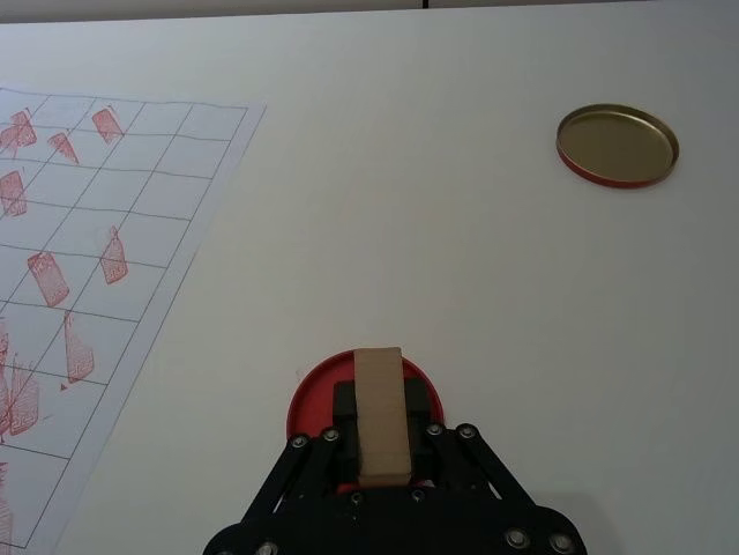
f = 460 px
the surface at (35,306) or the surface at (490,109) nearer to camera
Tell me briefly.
The surface at (35,306) is closest.
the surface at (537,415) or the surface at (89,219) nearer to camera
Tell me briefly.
The surface at (537,415) is closest.
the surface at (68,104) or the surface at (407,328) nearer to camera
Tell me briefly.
The surface at (407,328) is closest.
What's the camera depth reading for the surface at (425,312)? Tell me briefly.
21.7 cm.
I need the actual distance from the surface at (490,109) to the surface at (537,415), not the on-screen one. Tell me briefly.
Looks like 18.9 cm.
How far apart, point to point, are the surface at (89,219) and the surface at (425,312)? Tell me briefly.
About 20.0 cm.
